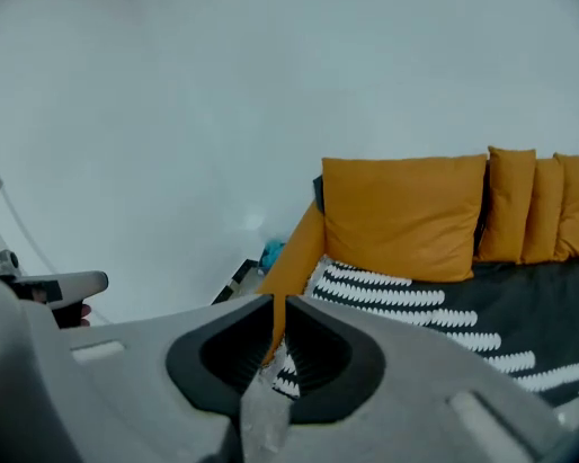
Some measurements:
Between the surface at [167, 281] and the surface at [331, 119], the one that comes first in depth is the surface at [331, 119].
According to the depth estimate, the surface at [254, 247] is 114 cm from the camera.
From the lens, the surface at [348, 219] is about 54 cm away.
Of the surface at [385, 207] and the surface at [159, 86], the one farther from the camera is the surface at [159, 86].
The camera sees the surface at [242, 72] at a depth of 50 cm.
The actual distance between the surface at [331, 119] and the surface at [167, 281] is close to 109 cm.
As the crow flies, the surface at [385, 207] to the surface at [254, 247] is 87 cm.
